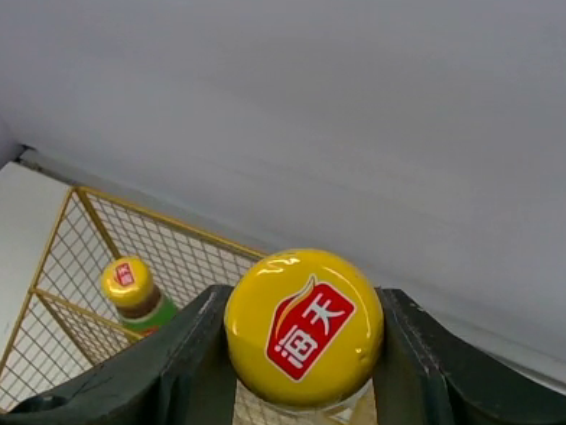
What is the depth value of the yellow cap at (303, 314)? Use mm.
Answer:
roughly 114 mm
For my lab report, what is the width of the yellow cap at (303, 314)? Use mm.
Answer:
roughly 31 mm
